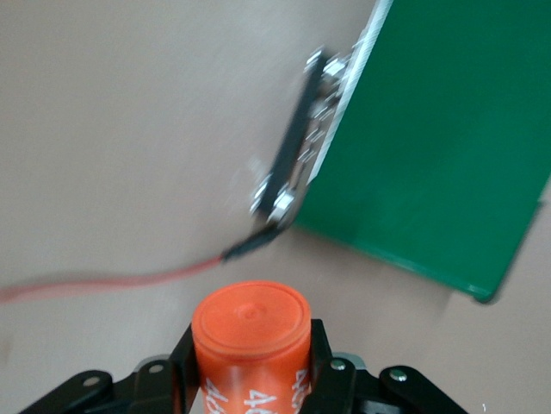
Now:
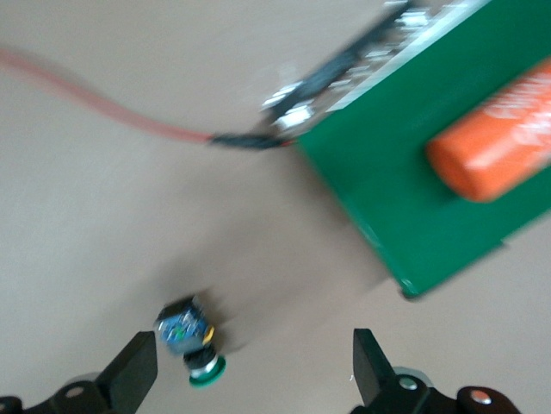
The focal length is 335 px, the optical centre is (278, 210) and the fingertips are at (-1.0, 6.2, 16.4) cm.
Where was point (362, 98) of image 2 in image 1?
[328, 157]
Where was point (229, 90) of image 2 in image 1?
[216, 208]
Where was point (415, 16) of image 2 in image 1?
[334, 64]
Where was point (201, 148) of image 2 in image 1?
[219, 269]
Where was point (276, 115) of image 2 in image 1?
[266, 211]
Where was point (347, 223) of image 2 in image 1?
[381, 265]
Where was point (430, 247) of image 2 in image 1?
[474, 245]
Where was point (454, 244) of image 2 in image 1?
[494, 229]
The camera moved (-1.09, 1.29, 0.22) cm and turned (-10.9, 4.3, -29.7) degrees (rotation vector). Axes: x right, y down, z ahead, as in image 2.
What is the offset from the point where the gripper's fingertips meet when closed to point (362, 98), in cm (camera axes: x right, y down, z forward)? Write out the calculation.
Same point in image 1: (328, 157)
Lens distortion: small
With the camera's turn undone = (328, 157) rotated by (10.9, -4.3, 29.7) degrees = (342, 120)
Shift in y = 120 - 98 = 22 px
Pixels from centre = 120 - 210 = -90 px
Depth = (focal length * move down - pixels from centre * move ahead) / shift = (335 * 1.29 - (-90) * 0.22) / 22 = (432.15 - (-19.8)) / 22 = 451.95 / 22 = 20.5 cm
Right of the camera = (x - centre x) * depth / focal length = (362 - 278) * 20.5 / 335 = 5.1 cm
Down from the camera = (y - centre y) * depth / focal length = (98 - 210) * 20.5 / 335 = -6.9 cm
Offset = (right, down, depth) - fingertips = (5.1, -6.9, 20.5) - (-1.0, 6.2, 16.4) = (6.1, -13.1, 4.1) cm
Between the fingers? no
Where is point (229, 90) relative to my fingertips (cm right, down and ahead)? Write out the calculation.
Same point in image 1: (216, 208)
Lens distortion: small, but there's too little parallax to triangulate reliably
Depth by eye ~ 26.1 cm
Right of the camera = (x - centre x) * depth / focal length = (229 - 278) * 26.1 / 335 = -3.8 cm
Down from the camera = (y - centre y) * depth / focal length = (90 - 210) * 26.1 / 335 = -9.3 cm
Offset = (right, down, depth) - fingertips = (-3.8, -9.3, 26.1) - (-1.0, 6.2, 16.4) = (-2.8, -15.5, 9.7) cm
Between the fingers? no
